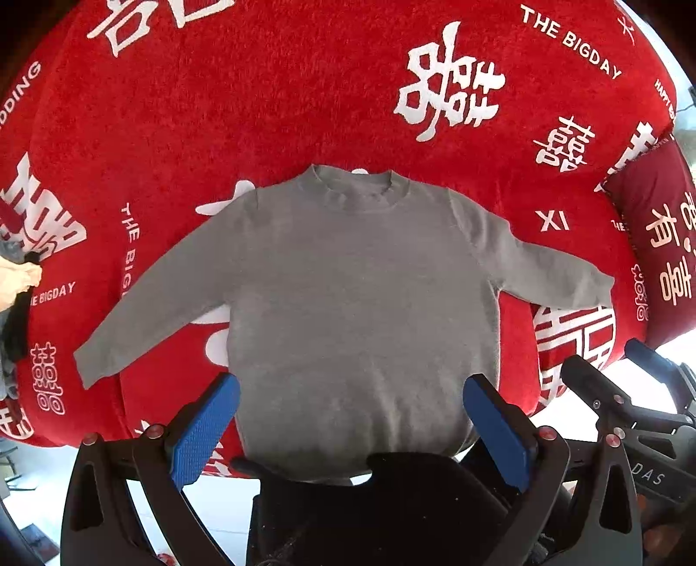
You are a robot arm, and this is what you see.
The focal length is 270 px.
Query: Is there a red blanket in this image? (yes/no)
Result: yes
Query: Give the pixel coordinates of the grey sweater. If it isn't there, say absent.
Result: (x=361, y=314)
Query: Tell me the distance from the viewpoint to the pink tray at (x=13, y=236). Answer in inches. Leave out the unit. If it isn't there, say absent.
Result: absent
